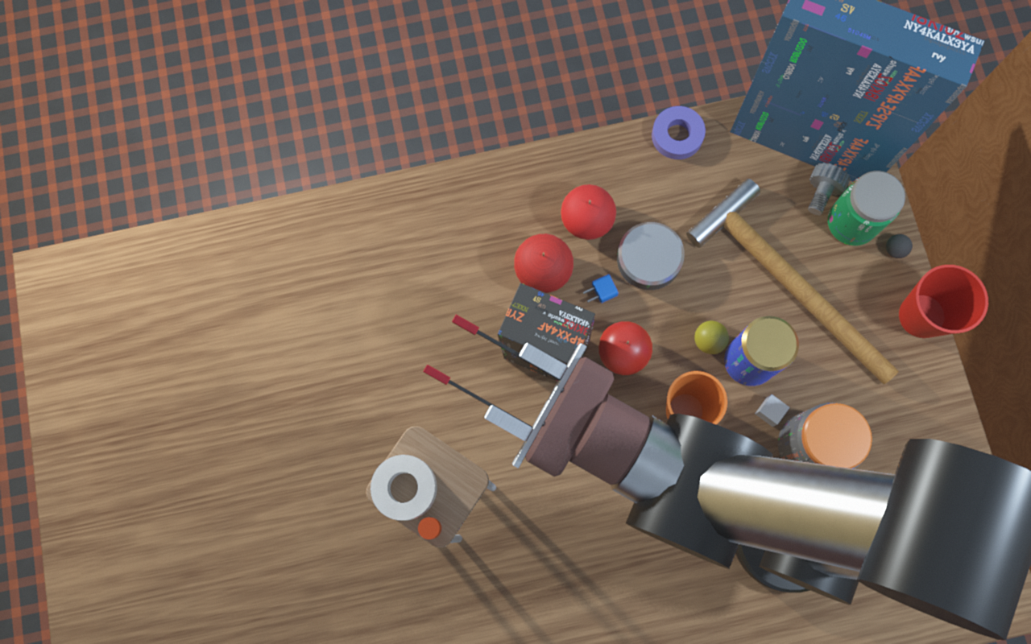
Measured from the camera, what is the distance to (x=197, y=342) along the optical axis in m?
1.25

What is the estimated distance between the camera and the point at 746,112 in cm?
121.5

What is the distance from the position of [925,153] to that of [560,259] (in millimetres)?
881

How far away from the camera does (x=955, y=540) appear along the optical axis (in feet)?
2.04

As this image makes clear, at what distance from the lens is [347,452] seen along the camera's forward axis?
120.9cm

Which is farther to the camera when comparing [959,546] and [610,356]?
[610,356]

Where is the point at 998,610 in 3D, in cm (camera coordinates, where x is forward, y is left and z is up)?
(61.5, -31.5, -18.8)

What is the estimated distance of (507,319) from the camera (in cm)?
107.9

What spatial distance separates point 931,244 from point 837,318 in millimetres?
676

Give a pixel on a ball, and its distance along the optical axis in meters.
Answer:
[711, 337], 1.182 meters

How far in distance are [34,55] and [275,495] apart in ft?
4.94

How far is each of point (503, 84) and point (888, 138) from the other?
3.720ft

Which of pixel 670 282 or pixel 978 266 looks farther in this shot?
pixel 978 266

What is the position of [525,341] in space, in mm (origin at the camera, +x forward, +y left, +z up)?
(1072, -11, -22)

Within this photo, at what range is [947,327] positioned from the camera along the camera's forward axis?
1.19 meters

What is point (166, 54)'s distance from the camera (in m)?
2.16

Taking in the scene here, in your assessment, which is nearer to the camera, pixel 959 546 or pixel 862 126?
pixel 959 546

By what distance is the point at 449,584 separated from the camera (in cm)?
116.9
